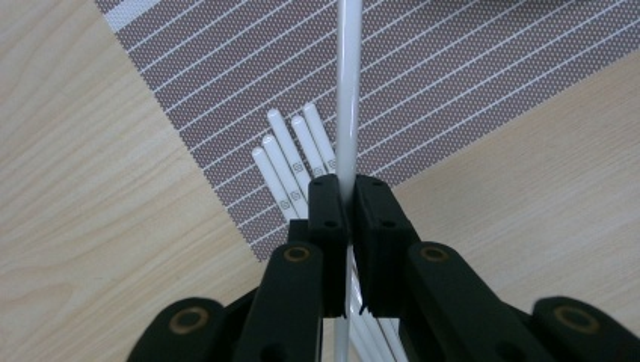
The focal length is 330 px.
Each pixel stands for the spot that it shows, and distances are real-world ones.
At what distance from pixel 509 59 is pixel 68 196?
26.0cm

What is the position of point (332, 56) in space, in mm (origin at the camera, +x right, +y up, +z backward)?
(8, 66, -174)

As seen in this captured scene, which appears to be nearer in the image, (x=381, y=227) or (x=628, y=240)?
(x=381, y=227)

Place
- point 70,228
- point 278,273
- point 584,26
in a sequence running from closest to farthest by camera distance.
point 278,273 → point 584,26 → point 70,228

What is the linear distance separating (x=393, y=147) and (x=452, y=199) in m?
0.044

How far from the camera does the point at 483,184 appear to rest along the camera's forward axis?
0.179 m

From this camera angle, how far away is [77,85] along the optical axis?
0.184 meters

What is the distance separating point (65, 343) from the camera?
206mm

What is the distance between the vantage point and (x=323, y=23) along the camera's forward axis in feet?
0.563

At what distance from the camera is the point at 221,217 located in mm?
190

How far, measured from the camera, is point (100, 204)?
0.193m

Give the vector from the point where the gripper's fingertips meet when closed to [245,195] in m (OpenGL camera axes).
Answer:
(-0.052, -0.002, -0.074)

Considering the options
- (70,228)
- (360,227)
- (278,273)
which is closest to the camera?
(278,273)

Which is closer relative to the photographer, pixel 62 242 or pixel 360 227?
pixel 360 227

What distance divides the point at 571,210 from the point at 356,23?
170 mm

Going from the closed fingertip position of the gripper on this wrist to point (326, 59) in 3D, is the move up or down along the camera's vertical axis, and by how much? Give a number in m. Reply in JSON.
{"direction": "up", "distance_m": 0.071}

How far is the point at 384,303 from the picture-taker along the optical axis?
0.261ft

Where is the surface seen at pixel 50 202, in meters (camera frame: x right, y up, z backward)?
(-0.161, -0.013, -0.194)

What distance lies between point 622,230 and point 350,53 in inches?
7.61

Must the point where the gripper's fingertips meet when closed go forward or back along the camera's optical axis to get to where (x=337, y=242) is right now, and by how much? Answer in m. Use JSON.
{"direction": "back", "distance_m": 0.035}

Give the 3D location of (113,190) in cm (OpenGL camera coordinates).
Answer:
(-12.0, -0.6, -19.1)

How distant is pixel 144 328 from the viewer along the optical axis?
0.661ft

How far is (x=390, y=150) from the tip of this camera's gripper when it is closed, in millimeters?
76

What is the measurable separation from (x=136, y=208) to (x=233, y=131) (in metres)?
0.075

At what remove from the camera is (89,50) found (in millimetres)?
181

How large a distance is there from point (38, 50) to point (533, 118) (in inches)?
10.84
